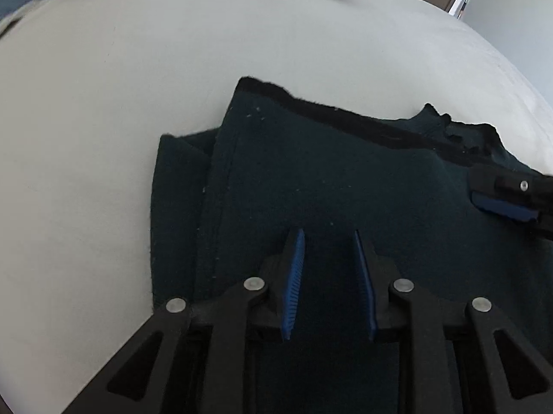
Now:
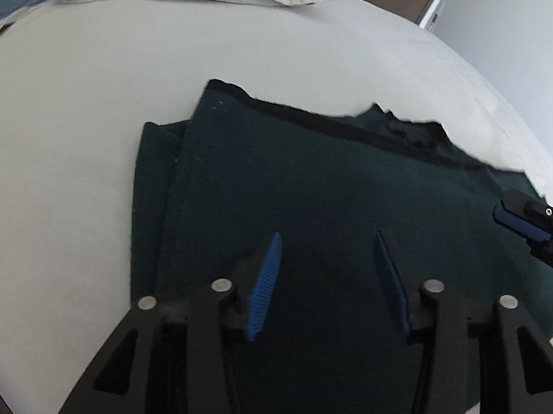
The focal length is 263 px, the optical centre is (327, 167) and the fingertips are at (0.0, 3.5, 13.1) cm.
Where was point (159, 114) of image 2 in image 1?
[181, 121]
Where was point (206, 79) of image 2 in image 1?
[238, 77]
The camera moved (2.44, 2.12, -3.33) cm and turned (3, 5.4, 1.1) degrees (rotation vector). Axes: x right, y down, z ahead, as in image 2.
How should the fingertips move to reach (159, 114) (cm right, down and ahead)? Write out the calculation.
Match in image 1: (181, 121)
Lens distortion: too large to triangulate
Depth by eye ≈ 18.6 cm
Right of the camera ≈ -14.2 cm
Down from the camera ≈ -4.4 cm
Offset = (right, down, depth) - fingertips = (-14.2, -4.4, 18.6) - (0.0, 3.5, 13.1) = (-14.2, -7.9, 5.5) cm
Between the fingers? no
